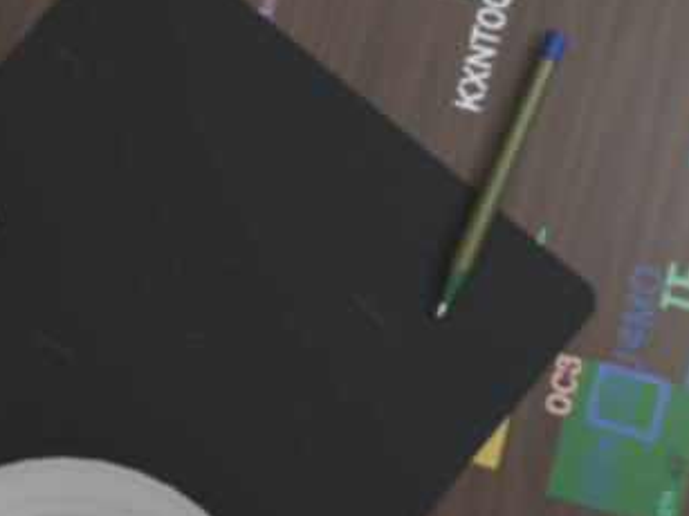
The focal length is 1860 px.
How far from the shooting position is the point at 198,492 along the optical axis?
0.765 metres

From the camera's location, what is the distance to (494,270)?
2.585 feet

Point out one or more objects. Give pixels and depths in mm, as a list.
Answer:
- pen (503, 164): 783 mm

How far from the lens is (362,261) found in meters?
0.783

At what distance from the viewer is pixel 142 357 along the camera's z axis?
0.769 metres
